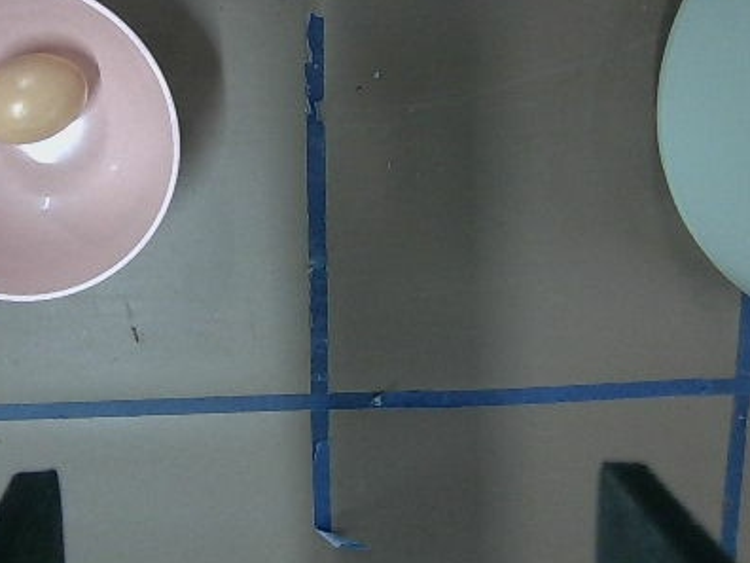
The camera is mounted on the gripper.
How far must the arm move sideways so the gripper is aligned with the pink bowl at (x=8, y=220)? (Unit: m) Count right as positive. Answer: -0.140
How far ahead, along the approach direction, is the pink bowl from the gripper fingers? (Unit: m) Answer: 0.293
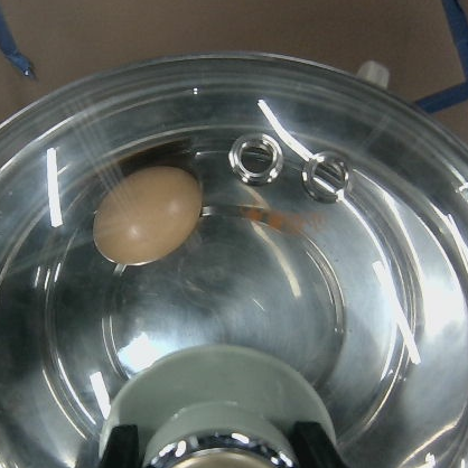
How far must the arm move sideways so the gripper is aligned with the light-brown egg? (Unit: m) Count right as positive. Answer: -0.026
How far ahead, along the approach direction, is the light-brown egg from the gripper fingers? (Unit: m) Answer: 0.097
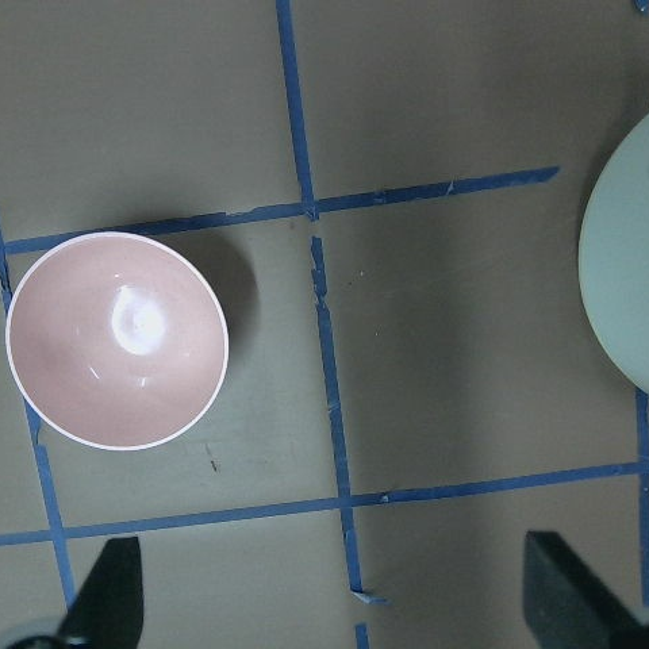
How far must the arm move sideways so the gripper is aligned with the pink bowl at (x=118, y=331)? (Unit: m) Count right as positive. Answer: -0.135
How far ahead, along the approach direction, is the pink bowl from the gripper fingers? (Unit: m) Answer: 0.320
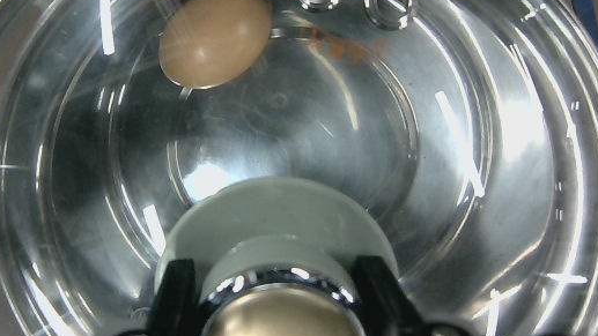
How far must the arm move sideways so the gripper is aligned with the light-brown egg? (Unit: m) Count right as positive. Answer: -0.021
How far ahead, along the approach direction, is the light-brown egg from the gripper fingers? (Unit: m) Answer: 0.097
